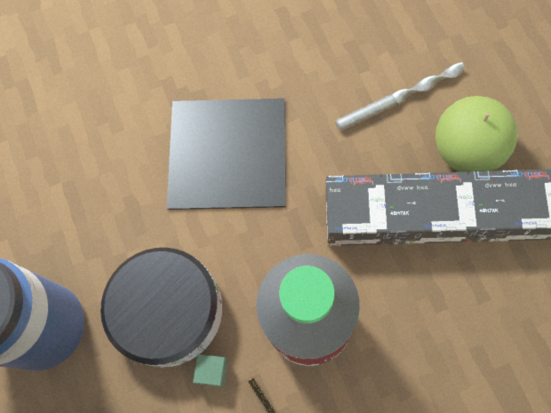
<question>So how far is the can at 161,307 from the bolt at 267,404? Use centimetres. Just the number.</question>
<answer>10.3</answer>
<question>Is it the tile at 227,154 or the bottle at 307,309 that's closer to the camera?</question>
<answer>bottle</answer>
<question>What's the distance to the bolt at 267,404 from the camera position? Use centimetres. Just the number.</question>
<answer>45.2</answer>
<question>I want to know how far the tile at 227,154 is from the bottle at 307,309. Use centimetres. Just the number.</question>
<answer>21.0</answer>
